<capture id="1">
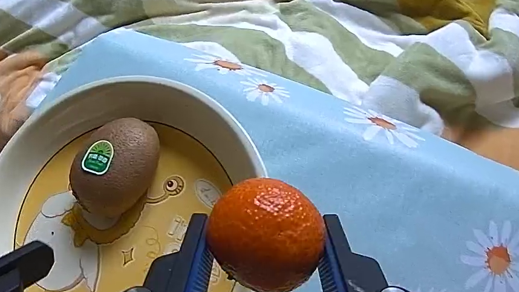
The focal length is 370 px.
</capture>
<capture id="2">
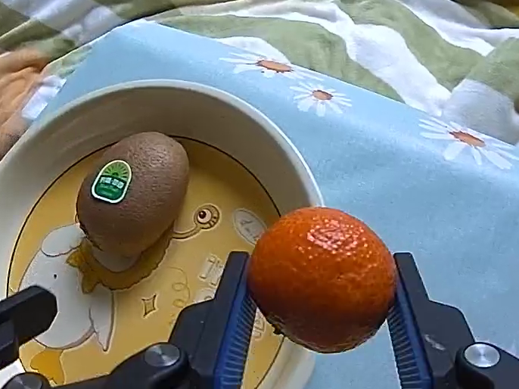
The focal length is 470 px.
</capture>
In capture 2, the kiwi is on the left.
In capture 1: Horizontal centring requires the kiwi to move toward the right.
